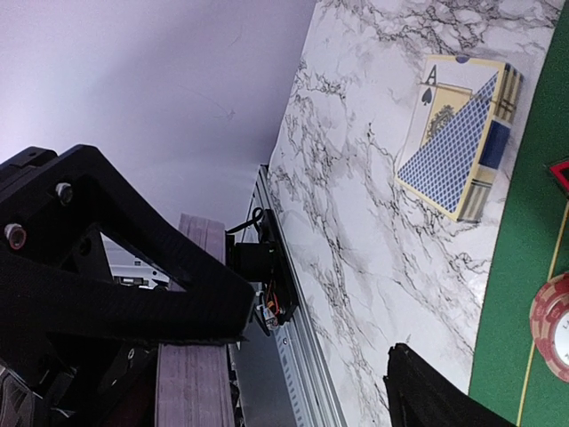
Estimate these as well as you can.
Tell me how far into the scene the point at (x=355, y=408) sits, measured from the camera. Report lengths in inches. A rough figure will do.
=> 10 inches
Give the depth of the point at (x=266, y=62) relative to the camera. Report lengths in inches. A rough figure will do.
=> 19 inches
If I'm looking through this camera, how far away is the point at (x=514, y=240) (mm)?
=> 125 millimeters
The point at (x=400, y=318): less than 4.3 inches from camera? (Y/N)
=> N
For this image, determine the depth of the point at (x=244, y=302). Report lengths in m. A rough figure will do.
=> 0.07 meters
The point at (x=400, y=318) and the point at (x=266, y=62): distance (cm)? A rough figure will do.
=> 45 centimeters
